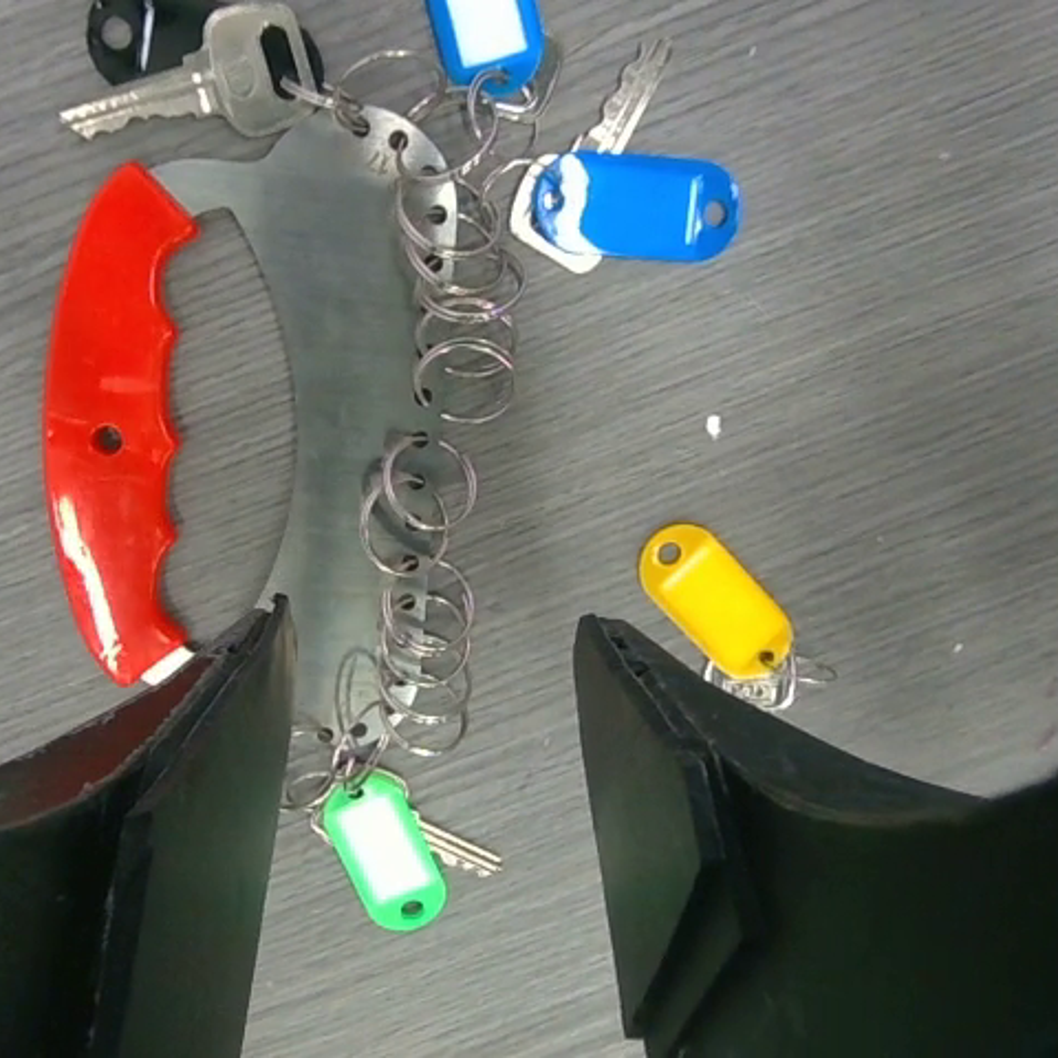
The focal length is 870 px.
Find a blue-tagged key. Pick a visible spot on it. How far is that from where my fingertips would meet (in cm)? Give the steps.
Where the fingertips would meet: pixel (438, 639), depth ≈ 14.9 cm
Blue-tagged key: pixel (649, 208), depth ≈ 19.4 cm
Ahead = object depth − fingertip depth = 19.4 − 14.9 = 4.5 cm
Right of the fingertips ≈ 4.6 cm
Down from the fingertips ≈ -9.1 cm
Distance = √(ahead² + right² + down²) = √(4.5² + 4.6² + (-9.1)²) = 11.1 cm
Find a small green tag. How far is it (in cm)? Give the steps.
Location: (371, 821)
Opposite edges: (348, 873), (425, 835)
Span in the image = √((425 − 348)² + (873 − 835)²) = 86 px
Actual span ≈ 2.2 cm
Depth = focal length × actual span ÷ span in the image = 870 × 2.2 ÷ 86 = 22.3 cm
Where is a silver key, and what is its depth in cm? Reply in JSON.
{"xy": [223, 78], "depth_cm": 18.0}
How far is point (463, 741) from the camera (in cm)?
22.6
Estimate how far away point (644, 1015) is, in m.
0.104
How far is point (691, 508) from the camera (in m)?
0.217
